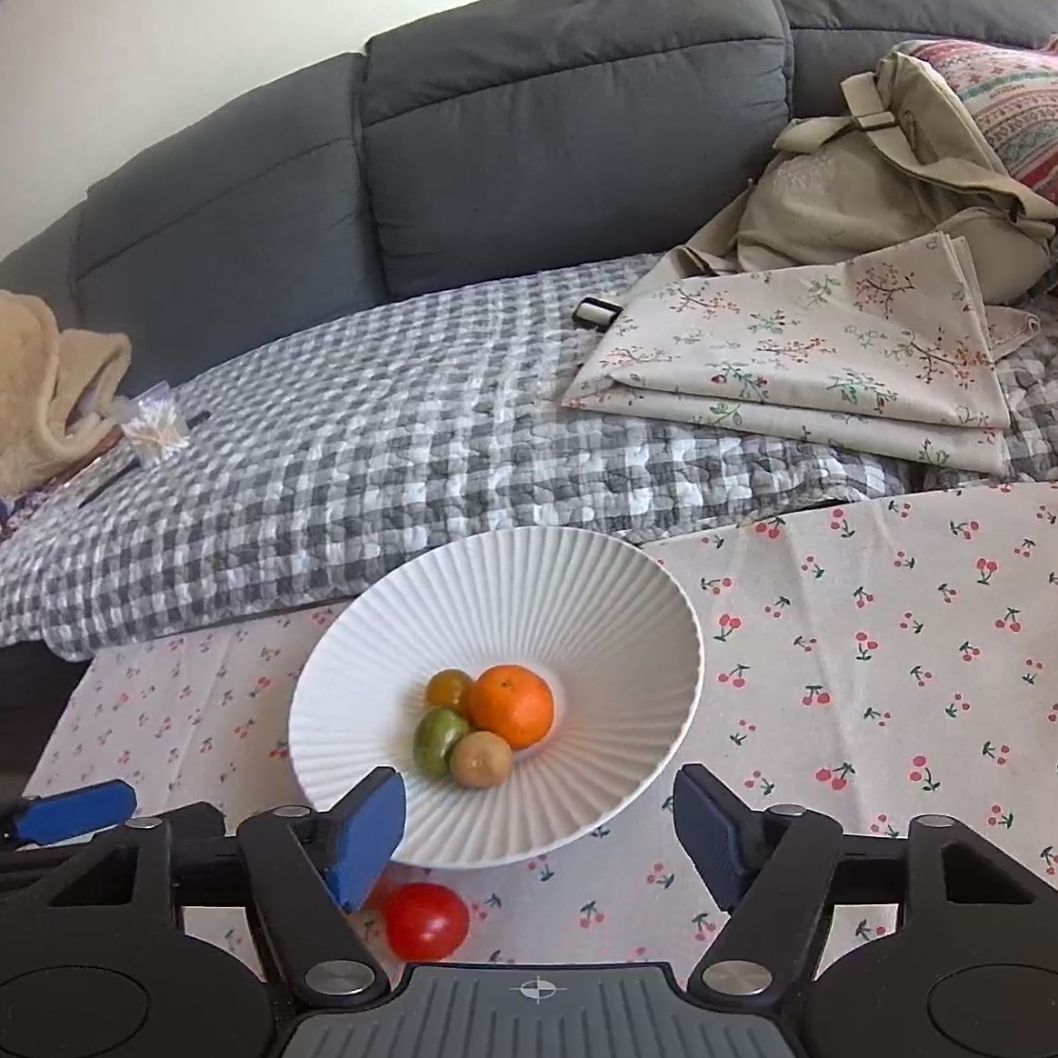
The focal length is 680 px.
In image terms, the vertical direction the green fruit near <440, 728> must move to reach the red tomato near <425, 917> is down.
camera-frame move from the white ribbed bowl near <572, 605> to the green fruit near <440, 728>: 0.07 metres to the left, 0.06 metres down and 0.06 metres back
